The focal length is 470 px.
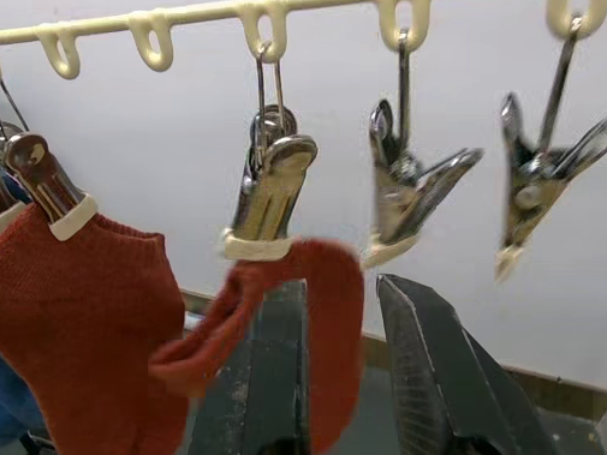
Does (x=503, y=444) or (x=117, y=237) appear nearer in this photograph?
(x=503, y=444)

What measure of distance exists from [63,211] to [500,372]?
0.18m

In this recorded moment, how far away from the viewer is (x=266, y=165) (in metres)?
0.14

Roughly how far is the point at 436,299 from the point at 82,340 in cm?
19.2

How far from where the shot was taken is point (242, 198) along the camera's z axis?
0.495 ft

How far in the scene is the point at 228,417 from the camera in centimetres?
6.3

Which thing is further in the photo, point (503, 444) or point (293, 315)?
point (293, 315)

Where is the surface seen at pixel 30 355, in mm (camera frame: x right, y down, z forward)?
(-122, 58, 206)

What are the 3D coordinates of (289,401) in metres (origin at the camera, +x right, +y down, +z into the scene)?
(-0.002, 0.024, 0.064)

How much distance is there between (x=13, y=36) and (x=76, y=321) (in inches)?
4.78

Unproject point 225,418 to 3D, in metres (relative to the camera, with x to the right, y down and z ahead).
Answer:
(-0.011, 0.026, 0.063)

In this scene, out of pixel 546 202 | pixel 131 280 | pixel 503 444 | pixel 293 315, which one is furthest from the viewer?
pixel 131 280

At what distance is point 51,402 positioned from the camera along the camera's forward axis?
8.77 inches

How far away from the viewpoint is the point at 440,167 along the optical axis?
0.15 m

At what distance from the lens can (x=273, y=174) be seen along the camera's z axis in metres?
0.14

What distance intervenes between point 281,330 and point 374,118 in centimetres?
8.4

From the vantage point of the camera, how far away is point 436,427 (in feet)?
0.21

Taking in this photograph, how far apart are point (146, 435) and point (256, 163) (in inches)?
8.11

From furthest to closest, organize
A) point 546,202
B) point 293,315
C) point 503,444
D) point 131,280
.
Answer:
point 131,280, point 546,202, point 293,315, point 503,444

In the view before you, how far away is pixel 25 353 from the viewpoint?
0.20 metres

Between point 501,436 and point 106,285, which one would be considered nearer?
point 501,436

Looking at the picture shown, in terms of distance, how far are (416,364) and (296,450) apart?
0.082 feet

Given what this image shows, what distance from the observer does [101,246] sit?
21.3 centimetres
